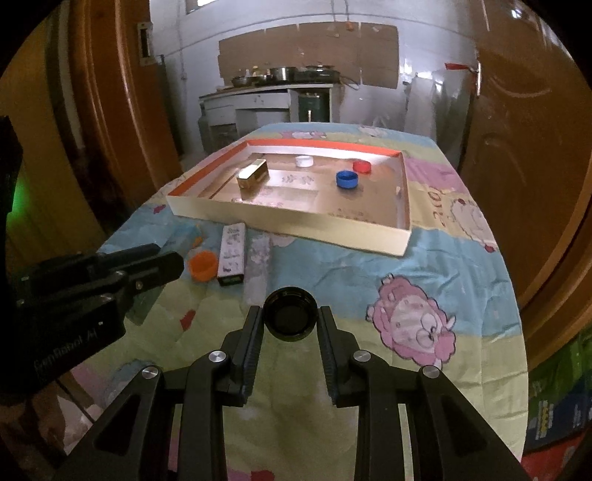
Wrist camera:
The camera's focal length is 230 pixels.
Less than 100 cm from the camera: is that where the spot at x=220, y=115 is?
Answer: No.
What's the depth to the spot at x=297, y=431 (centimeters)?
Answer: The spot at x=297, y=431 is at a depth of 10.8 cm.
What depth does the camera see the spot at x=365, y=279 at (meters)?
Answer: From the viewpoint of this photo, the spot at x=365, y=279 is 0.189 m away.
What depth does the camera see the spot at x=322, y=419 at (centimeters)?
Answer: The spot at x=322, y=419 lies at roughly 11.3 cm from the camera.
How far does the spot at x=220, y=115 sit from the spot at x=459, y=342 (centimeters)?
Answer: A string stretched from the spot at x=459, y=342 to the spot at x=220, y=115 would measure 221.9 cm.
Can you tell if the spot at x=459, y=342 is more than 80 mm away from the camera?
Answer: Yes.
